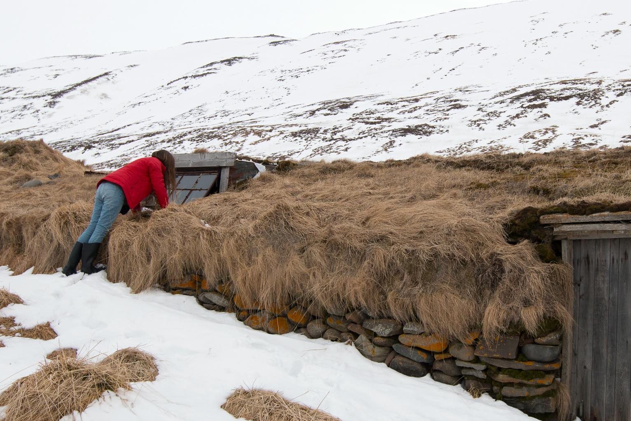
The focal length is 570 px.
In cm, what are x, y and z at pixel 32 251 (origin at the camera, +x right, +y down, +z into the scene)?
(-370, 55, 805)

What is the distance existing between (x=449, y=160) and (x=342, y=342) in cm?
478

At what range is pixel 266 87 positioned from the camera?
32275mm

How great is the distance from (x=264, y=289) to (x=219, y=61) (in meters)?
40.7

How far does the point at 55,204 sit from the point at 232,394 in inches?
233

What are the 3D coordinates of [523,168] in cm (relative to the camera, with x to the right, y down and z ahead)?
(305, -61, 797)

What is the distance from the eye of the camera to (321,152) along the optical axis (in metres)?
14.9

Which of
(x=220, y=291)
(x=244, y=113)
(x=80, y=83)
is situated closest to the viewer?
(x=220, y=291)

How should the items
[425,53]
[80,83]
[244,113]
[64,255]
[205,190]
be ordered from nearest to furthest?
[64,255] < [205,190] < [244,113] < [425,53] < [80,83]

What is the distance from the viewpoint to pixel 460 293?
513 centimetres

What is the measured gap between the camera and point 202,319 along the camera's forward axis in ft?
20.5

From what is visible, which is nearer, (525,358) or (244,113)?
(525,358)

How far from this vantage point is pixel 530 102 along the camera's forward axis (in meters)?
16.4

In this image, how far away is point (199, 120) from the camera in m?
26.5

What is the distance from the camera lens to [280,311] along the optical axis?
20.2 ft

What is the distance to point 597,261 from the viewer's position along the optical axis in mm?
5220

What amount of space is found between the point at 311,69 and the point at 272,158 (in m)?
21.6

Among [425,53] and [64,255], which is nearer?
[64,255]

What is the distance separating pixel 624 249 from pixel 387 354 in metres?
2.51

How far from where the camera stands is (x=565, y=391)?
198 inches

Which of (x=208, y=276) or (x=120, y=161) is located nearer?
(x=208, y=276)

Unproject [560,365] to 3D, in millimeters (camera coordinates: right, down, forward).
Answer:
(2261, 1431, 4957)

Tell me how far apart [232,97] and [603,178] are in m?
27.0
